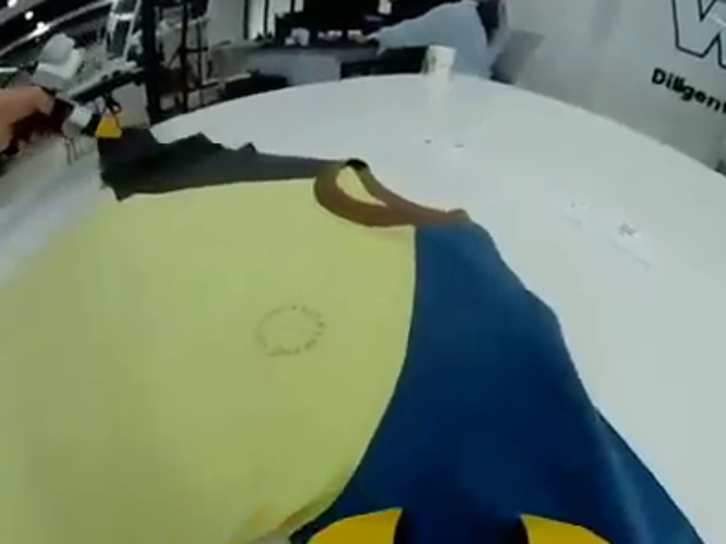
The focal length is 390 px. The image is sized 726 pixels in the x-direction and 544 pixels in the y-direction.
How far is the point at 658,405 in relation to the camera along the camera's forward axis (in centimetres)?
13.8

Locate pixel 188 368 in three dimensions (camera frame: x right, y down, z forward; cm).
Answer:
(-8.4, 4.1, 16.7)

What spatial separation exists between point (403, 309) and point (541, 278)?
0.304 ft

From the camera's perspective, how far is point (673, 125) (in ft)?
5.53

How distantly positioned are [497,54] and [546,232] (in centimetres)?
219.6

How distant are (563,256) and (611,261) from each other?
39mm

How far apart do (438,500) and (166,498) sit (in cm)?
10.2

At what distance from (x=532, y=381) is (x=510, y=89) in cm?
92.3

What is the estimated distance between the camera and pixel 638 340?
0.566ft

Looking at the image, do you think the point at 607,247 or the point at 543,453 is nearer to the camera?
the point at 543,453

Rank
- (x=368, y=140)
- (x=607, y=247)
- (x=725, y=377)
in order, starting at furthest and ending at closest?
(x=368, y=140)
(x=607, y=247)
(x=725, y=377)

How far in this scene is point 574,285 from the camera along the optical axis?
21.1 cm

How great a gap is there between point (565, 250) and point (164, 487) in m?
0.27

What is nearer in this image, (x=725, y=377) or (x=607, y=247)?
(x=725, y=377)

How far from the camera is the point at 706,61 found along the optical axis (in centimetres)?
134.9

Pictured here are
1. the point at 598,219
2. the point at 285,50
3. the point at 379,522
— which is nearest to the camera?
the point at 379,522

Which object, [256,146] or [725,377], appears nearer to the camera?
[725,377]

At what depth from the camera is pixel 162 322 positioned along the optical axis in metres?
0.20

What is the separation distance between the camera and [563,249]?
24.4cm

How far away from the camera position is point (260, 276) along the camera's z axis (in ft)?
0.72

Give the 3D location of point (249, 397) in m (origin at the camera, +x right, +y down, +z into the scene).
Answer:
(-0.049, 0.049, 0.151)

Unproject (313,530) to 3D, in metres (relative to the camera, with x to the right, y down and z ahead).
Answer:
(-0.020, 0.081, 0.106)

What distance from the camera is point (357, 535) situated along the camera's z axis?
0.08 meters
